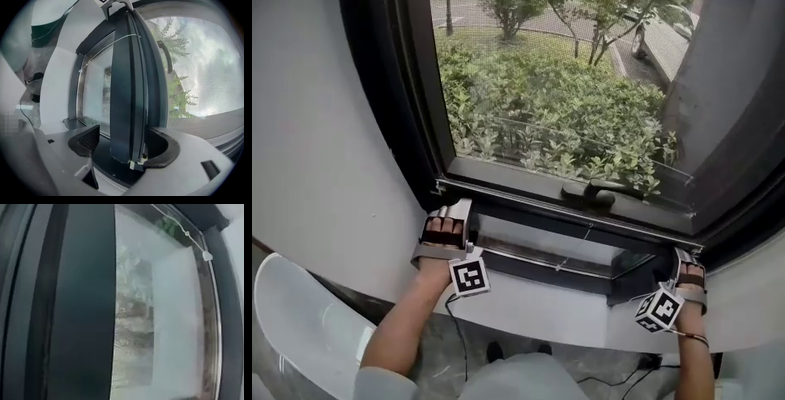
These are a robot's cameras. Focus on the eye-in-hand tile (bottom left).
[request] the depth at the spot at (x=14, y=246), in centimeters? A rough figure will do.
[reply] 10 centimeters
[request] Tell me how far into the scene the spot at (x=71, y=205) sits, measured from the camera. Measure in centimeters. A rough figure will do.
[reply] 15 centimeters
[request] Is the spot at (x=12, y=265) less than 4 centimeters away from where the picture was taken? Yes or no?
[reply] No
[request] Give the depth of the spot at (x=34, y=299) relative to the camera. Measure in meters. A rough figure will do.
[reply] 0.09 meters
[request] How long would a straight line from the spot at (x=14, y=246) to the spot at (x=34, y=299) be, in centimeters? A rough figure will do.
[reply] 5 centimeters
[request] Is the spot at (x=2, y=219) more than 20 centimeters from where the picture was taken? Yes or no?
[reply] No
